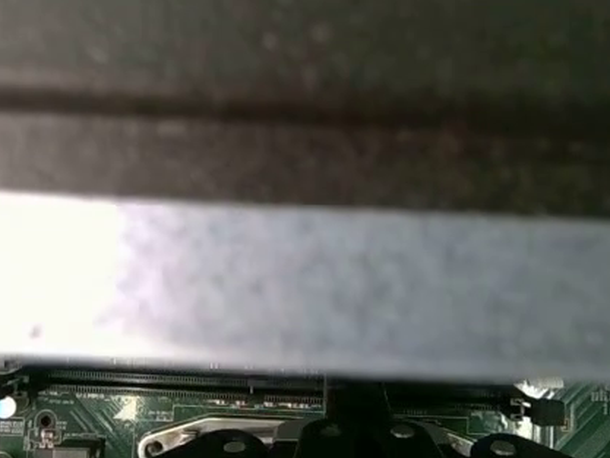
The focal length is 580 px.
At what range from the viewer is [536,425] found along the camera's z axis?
162 millimetres

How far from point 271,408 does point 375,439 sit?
0.233 ft

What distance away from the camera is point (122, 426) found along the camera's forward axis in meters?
0.174

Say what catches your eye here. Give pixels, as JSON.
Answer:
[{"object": "dark case rail", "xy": [326, 50]}]

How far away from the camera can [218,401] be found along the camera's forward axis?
0.568 ft

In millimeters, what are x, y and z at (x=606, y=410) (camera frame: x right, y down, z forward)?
(90, 54, 172)

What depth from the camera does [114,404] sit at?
174mm

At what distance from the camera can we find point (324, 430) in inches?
4.42

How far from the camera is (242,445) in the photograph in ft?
0.330

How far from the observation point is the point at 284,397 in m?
0.173

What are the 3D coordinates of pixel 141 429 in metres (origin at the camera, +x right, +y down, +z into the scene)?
(-0.048, 0.058, 0.174)

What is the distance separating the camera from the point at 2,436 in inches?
6.87
